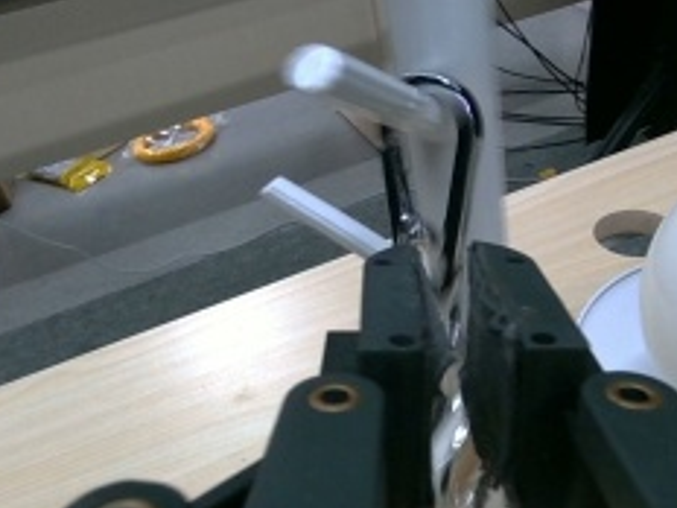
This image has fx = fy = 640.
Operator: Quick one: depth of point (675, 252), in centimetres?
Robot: The camera is 21.0 cm from point (675, 252).
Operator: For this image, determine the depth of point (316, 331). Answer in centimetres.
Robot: It's roughly 36.4 cm from the lens.
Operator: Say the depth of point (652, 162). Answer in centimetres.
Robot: The depth is 44.4 cm.
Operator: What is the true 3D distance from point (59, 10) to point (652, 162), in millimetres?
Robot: 1223 mm or so.
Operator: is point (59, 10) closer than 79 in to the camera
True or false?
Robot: true
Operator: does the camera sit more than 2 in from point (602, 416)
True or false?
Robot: true
